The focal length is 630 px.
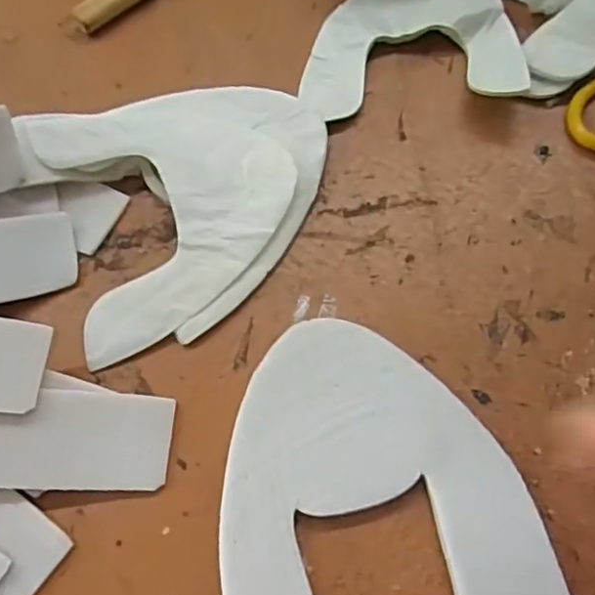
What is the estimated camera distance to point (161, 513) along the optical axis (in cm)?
36.4

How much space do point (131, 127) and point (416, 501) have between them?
320 mm

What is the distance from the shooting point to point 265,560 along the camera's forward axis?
1.115 ft

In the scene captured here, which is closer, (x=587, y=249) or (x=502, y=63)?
(x=587, y=249)

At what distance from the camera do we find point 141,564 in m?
0.354

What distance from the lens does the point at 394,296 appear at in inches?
16.23

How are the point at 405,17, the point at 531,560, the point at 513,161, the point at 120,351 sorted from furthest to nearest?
the point at 405,17 > the point at 513,161 > the point at 120,351 > the point at 531,560

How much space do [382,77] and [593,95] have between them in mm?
154

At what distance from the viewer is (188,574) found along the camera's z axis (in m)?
0.350

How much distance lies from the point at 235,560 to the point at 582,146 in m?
0.361

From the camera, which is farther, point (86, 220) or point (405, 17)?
point (405, 17)

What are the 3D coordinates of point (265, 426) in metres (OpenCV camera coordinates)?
(-0.019, 0.076, 0.369)

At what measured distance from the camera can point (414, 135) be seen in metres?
0.465

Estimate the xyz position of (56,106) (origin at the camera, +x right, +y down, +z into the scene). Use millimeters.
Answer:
(-189, -150, 494)

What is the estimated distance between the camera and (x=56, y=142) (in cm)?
44.4

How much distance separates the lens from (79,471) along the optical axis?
370 mm

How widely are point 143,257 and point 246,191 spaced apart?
0.086 m

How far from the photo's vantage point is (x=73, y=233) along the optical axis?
1.438 feet

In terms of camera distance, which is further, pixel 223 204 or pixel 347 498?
pixel 223 204

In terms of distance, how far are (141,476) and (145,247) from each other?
0.159m

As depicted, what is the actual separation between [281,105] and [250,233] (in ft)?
0.366

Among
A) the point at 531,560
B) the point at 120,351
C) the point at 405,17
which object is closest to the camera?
the point at 531,560

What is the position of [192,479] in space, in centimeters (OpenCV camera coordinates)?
(-6.2, 10.7, 37.1)
